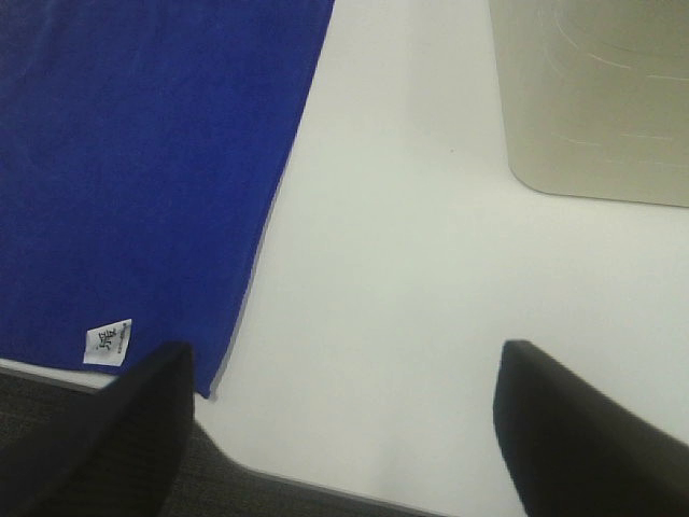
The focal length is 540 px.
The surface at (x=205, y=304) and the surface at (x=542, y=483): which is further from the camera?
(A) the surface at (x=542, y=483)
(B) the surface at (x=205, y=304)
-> (B)
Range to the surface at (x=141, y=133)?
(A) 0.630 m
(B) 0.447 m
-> (B)
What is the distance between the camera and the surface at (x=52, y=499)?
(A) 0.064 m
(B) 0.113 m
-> (A)
